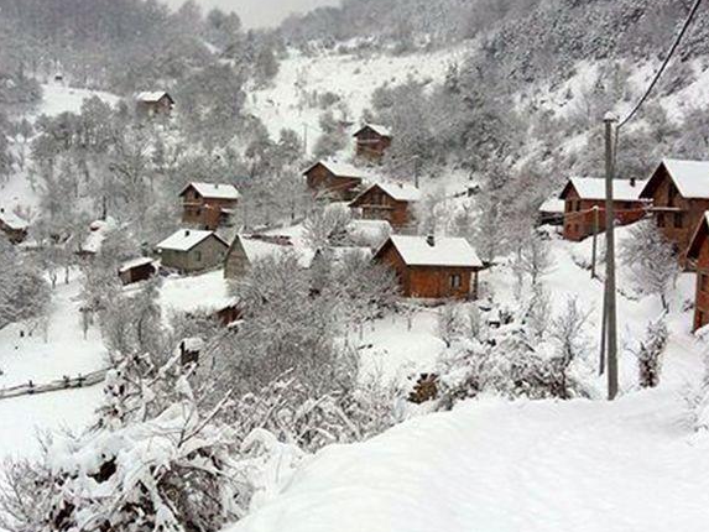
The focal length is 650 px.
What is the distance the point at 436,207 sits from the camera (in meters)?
62.6

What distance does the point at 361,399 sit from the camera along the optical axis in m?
18.9

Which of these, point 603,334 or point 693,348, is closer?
point 603,334

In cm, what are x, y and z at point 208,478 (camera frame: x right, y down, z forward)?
(-165, 237, 723)

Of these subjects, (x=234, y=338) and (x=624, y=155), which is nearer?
(x=234, y=338)

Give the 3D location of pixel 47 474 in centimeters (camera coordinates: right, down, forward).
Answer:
(-392, 266, 804)

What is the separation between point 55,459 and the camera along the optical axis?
282 inches

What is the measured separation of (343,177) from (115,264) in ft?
89.3

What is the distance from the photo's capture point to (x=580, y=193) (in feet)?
168

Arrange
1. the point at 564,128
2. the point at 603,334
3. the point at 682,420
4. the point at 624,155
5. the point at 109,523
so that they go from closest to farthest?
the point at 109,523
the point at 682,420
the point at 603,334
the point at 624,155
the point at 564,128

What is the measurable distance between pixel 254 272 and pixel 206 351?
9362 mm

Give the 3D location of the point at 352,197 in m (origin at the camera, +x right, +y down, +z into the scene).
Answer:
(-0.44, -7.32, 69.64)

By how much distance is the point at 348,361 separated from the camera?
2867cm

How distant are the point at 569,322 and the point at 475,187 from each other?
4968 cm

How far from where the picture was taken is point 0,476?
23214 millimetres

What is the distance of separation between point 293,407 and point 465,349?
4936 millimetres

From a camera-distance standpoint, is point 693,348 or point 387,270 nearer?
point 693,348

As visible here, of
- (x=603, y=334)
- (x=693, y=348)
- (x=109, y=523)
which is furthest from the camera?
(x=693, y=348)

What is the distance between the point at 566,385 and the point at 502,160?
183 feet

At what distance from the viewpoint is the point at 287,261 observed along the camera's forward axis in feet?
135

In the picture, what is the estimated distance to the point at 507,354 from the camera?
18.0 meters

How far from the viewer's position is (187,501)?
7.08 meters

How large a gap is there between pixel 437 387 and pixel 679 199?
98.2 feet
